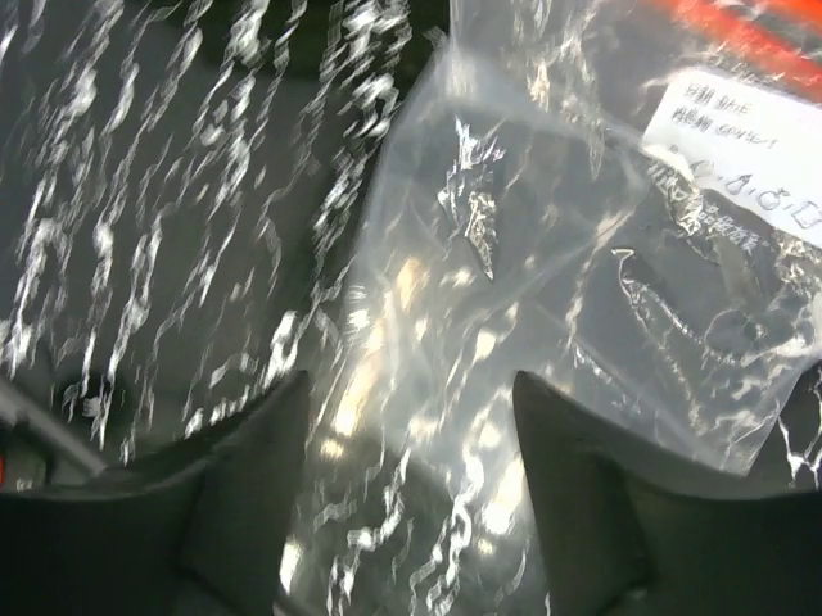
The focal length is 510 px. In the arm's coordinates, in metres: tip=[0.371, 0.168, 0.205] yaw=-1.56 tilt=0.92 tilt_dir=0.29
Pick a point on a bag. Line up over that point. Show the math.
Bag: pixel (514, 257)
Spot straight below the gripper: (514, 342)
Gap right in the image ~ 0.001 m
Gap up in the image ~ 0.057 m
Image right, in the arm's axes = (cos(yaw), sin(yaw)) = (cos(-1.56), sin(-1.56)) = (0.011, -1.000)
Image up, in the arm's axes = (-sin(yaw), cos(yaw)) = (1.000, 0.011)
Move = gap right * image right + gap up * image up = 0.001 * (0.011, -1.000) + 0.057 * (1.000, 0.011) = (0.057, 0.000) m
New position = tip + move = (0.371, 0.168) + (0.057, 0.000) = (0.428, 0.168) m
Distance to move = sqrt(0.057**2 + 0.000**2) = 0.057 m
Lined up before moving (within 0.02 m)? 0.057 >= 0.02, so no
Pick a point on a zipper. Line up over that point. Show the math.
Zipper: pixel (752, 26)
Spot straight below the gripper: (514, 342)
Gap right in the image ~ 0.138 m
Gap up in the image ~ 0.182 m
Image right, in the arm's axes = (cos(yaw), sin(yaw)) = (cos(-1.56), sin(-1.56)) = (0.011, -1.000)
Image up, in the arm's axes = (-sin(yaw), cos(yaw)) = (1.000, 0.011)
Move = gap right * image right + gap up * image up = 0.138 * (0.011, -1.000) + 0.182 * (1.000, 0.011) = (0.184, -0.136) m
New position = tip + move = (0.371, 0.168) + (0.184, -0.136) = (0.555, 0.032) m
Distance to move = sqrt(0.184**2 + (-0.136)**2) = 0.229 m
Lined up before moving (within 0.02 m)? 0.229 >= 0.02, so no
